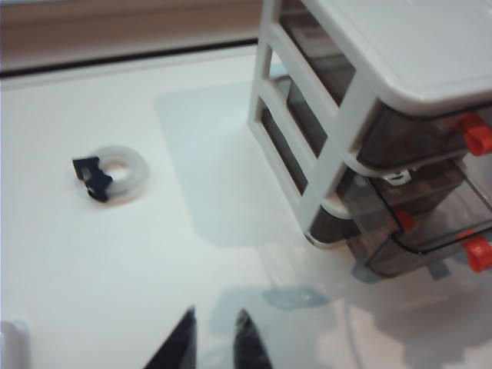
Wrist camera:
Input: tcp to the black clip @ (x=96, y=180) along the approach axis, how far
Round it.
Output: 18 cm
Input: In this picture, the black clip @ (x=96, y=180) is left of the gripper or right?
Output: Left
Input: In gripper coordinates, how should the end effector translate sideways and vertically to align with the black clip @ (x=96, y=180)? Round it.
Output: 12 cm left, 5 cm down
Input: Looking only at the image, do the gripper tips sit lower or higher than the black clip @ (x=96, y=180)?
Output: Lower
